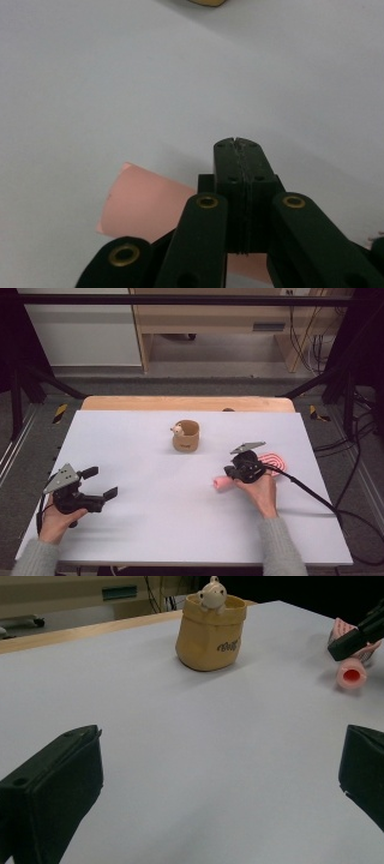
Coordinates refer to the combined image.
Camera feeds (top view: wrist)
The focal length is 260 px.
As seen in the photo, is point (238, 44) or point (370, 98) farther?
point (238, 44)

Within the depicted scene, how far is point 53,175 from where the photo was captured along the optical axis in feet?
0.474

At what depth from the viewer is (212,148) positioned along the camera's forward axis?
13.8cm

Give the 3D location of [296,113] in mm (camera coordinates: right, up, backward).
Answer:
(58, 17, -139)

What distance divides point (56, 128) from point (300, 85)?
143 millimetres

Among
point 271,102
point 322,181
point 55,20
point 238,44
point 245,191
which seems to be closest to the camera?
point 245,191

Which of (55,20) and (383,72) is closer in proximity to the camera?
(383,72)

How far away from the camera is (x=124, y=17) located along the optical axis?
18.8 centimetres

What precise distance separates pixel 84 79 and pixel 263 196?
14.0 cm

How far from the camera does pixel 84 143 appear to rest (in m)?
0.150

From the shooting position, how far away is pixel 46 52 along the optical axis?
18.4 cm

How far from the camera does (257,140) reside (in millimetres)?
136

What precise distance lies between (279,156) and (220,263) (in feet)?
0.301

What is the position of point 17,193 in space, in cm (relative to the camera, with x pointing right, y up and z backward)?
(-9.1, -2.6, -14.3)

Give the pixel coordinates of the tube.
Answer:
(144,208)

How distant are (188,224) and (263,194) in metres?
0.026

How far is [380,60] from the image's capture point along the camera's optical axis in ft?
0.477

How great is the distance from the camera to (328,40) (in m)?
0.157
